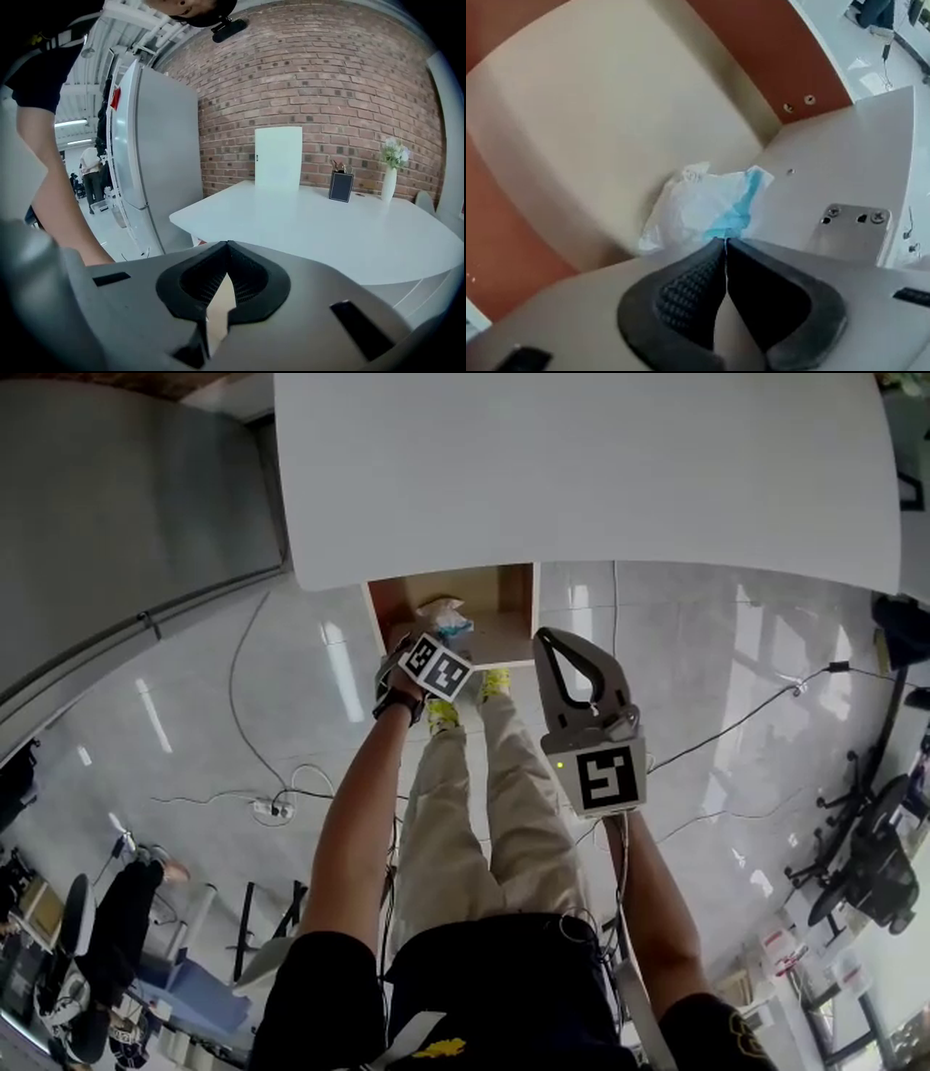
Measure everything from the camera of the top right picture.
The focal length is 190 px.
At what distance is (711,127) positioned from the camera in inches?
6.80

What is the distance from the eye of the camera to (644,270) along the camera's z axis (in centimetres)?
8.1

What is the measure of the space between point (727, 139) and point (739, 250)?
116 mm

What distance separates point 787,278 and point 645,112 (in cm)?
15.3

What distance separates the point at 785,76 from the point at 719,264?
17.7 cm

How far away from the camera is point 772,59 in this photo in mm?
148

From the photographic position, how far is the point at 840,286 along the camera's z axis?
0.176 feet

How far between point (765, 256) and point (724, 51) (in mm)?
193

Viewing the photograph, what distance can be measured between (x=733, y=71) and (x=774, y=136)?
87 millimetres

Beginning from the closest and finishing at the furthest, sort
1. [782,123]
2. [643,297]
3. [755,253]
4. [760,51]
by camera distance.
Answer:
[643,297]
[755,253]
[760,51]
[782,123]

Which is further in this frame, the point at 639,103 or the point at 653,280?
the point at 639,103

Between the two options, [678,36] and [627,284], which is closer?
[627,284]

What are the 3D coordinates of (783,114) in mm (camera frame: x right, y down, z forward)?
(97, -80, 188)

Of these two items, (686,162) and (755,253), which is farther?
(686,162)

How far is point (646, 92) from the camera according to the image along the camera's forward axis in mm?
151

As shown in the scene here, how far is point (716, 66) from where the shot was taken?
0.166 meters

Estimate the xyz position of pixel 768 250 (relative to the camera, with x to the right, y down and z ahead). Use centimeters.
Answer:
(3.4, 3.3, 9.0)

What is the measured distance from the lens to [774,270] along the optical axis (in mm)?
71

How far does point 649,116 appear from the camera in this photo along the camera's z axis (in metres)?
0.154

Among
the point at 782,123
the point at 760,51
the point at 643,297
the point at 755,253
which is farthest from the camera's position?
the point at 782,123

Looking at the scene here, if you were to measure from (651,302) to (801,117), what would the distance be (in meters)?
0.207

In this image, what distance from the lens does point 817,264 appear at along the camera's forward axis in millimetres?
69

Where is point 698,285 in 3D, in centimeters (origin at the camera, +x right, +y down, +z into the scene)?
(0.0, 4.7, 8.6)
